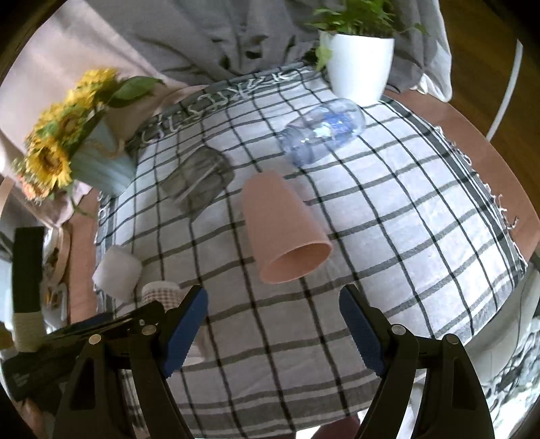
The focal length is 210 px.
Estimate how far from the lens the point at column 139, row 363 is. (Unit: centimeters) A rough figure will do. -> approximately 5cm
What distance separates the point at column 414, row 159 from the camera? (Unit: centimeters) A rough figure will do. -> approximately 26cm
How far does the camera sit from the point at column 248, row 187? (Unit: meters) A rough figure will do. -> approximately 0.23m
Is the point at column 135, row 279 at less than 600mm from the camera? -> yes
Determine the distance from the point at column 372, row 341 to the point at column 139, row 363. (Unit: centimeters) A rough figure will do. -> approximately 9cm
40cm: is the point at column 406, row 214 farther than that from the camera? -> no
